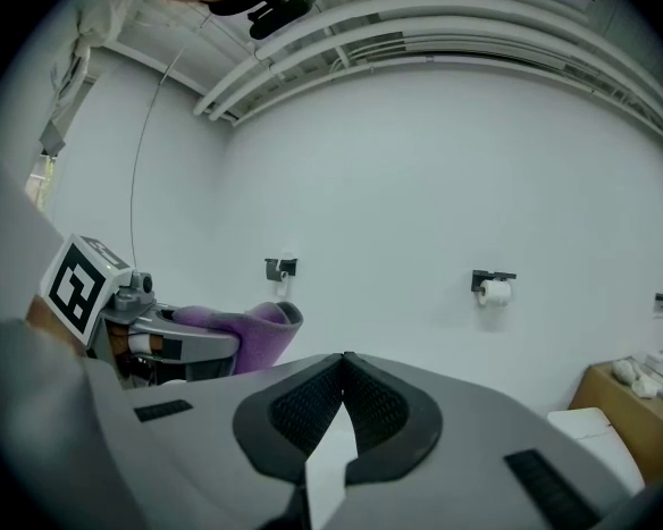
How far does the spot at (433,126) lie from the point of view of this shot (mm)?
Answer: Roughly 681 millimetres
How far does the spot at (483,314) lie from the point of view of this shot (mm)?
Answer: Roughly 582 millimetres
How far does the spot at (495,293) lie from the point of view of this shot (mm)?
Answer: Roughly 479 millimetres
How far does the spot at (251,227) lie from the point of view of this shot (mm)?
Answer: Roughly 1238 millimetres
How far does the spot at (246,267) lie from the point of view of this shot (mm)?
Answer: Roughly 1247 millimetres
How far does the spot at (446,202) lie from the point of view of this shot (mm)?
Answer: Roughly 669 millimetres
